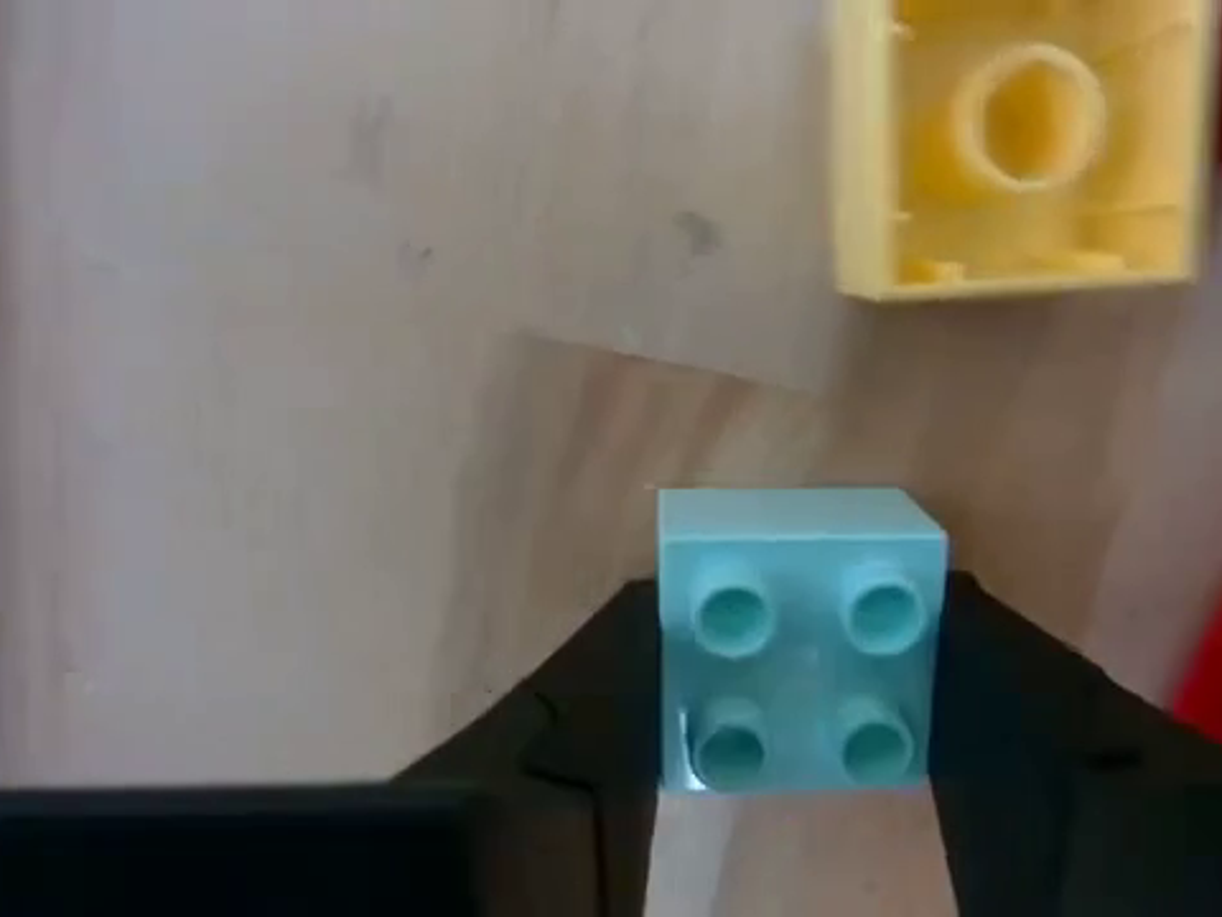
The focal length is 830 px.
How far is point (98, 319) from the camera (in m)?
0.094
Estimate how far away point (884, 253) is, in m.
0.078
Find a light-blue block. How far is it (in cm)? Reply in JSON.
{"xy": [800, 574], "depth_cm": 8.6}
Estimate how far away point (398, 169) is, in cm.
9.2
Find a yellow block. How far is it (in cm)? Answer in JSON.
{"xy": [1019, 105], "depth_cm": 7.7}
